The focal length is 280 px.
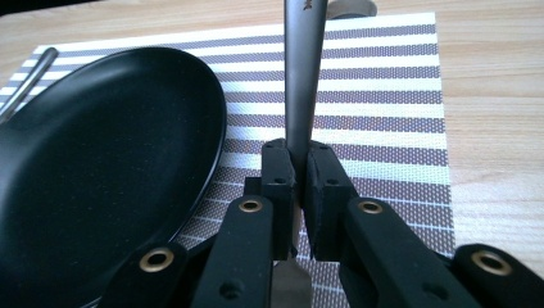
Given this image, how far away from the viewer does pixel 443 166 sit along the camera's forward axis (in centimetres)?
15.6

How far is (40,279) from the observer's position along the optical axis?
16.7cm

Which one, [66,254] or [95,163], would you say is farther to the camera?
[95,163]

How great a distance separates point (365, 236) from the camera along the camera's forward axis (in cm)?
6.1

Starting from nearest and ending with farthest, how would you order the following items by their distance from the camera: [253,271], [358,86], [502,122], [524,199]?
[253,271] < [524,199] < [502,122] < [358,86]

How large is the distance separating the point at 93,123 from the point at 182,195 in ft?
0.423

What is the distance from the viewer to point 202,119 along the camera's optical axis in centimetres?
19.7

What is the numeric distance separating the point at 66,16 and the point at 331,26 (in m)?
0.380

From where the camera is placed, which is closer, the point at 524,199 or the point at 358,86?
the point at 524,199

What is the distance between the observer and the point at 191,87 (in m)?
0.214

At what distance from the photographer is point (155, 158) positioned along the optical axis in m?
0.199

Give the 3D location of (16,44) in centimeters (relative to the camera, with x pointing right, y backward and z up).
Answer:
(-34.7, -37.7, 14.9)

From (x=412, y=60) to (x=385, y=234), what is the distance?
179mm

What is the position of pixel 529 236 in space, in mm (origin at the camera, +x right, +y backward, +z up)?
(121, -130, -39)

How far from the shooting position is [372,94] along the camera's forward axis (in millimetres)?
193

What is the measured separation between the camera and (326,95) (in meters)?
0.201

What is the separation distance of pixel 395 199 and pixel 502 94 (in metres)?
0.097
